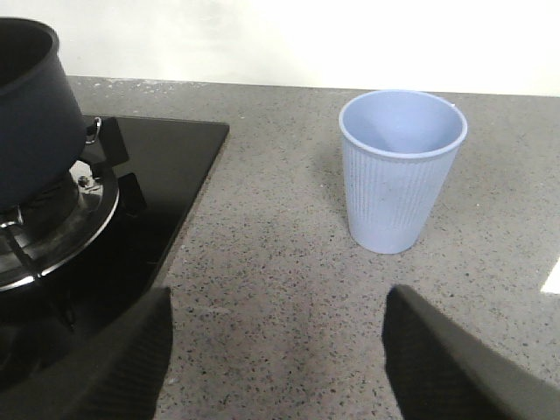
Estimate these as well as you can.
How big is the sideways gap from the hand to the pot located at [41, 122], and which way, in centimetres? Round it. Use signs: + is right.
-16
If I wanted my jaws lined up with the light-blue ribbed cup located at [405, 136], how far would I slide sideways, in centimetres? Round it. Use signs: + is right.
9
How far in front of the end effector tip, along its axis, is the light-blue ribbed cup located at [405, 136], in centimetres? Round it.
20
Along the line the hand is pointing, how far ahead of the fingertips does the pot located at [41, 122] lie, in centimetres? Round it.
19
